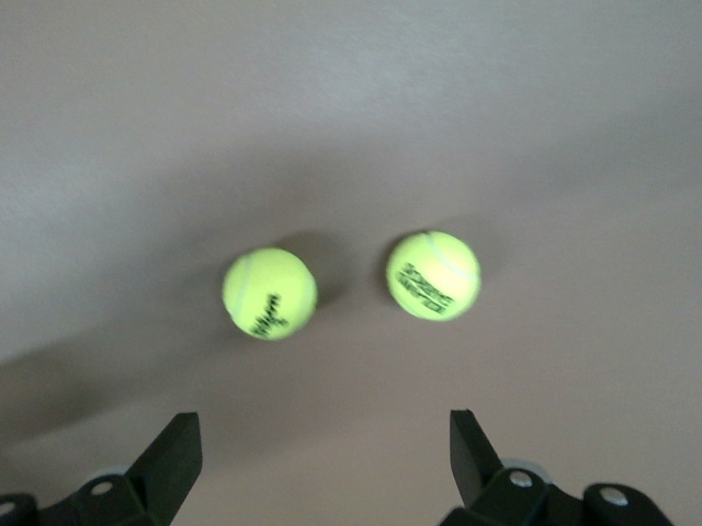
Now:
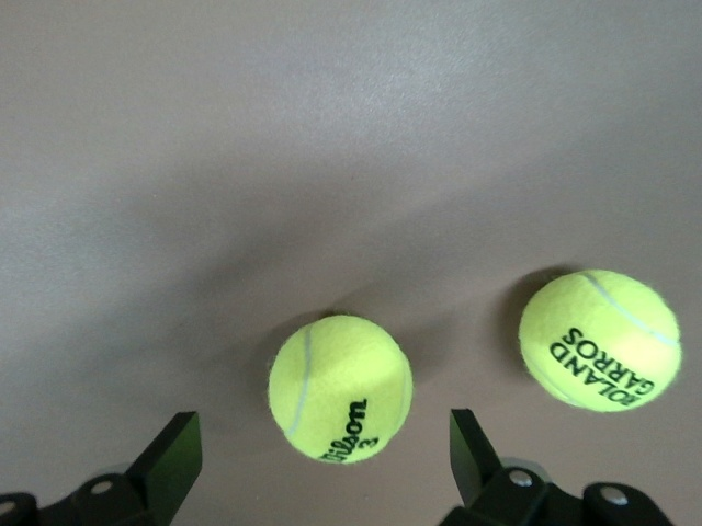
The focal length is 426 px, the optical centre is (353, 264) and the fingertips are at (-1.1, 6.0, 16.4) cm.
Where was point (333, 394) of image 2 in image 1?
[260, 290]
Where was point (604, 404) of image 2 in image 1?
[429, 313]
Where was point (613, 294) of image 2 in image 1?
[435, 244]
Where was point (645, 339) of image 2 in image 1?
[447, 270]
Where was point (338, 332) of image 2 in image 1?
[267, 256]
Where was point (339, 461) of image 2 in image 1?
[265, 337]
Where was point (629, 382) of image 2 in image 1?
[438, 297]
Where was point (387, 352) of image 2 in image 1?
[297, 270]
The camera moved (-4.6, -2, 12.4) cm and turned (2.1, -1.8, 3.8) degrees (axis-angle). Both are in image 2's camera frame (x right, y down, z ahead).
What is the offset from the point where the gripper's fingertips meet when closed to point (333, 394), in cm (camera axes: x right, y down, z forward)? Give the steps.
Same point in image 1: (260, 290)
Lens distortion: small
With the camera's turn undone = (260, 290) rotated by (-2.1, 1.8, -3.8) degrees = (276, 311)
Disparity in y = 311 - 394 = -83 px
Pixels from centre = 311 - 264 = 47 px
Depth = (focal length · move down - pixels from centre · move ahead) / disparity = (426 · (-2) - 47 · 12.4) / (-83) = (-852 - 582.8) / (-83) = -1434.8 / (-83) = 17.3 cm
Right of the camera = (x - centre x) · depth / focal length = (333 - 353) · 17.3 / 426 = -0.8 cm
Down from the camera = (y - centre y) · depth / focal length = (394 - 264) · 17.3 / 426 = 5.3 cm
Offset = (right, down, depth) - fingertips = (-0.8, 5.3, 17.3) - (-1.1, 6.0, 16.4) = (0.3, -0.7, 0.9) cm
Is that point where the fingertips would close? maybe
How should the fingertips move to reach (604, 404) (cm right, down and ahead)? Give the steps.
Same point in image 1: (429, 313)
Lens distortion: small
With the camera's turn undone = (429, 313) rotated by (-2.1, 1.8, -3.8) degrees = (447, 324)
Disparity in x = 447 - 604 = -157 px
Pixels from centre = 447 - 353 = 94 px
Depth = (focal length · move right - pixels from centre · move ahead) / disparity = (426 · (-4.6) - 94 · 12.4) / (-157) = (-1959.6 - 1165.6) / (-157) = -3125.2 / (-157) = 19.9 cm
Right of the camera ≈ 11.9 cm
Down from the camera ≈ 6.6 cm
Offset = (right, down, depth) - fingertips = (11.9, 6.6, 19.9) - (-1.1, 6.0, 16.4) = (13.0, 0.6, 3.5) cm
Is that point where the fingertips would close? no
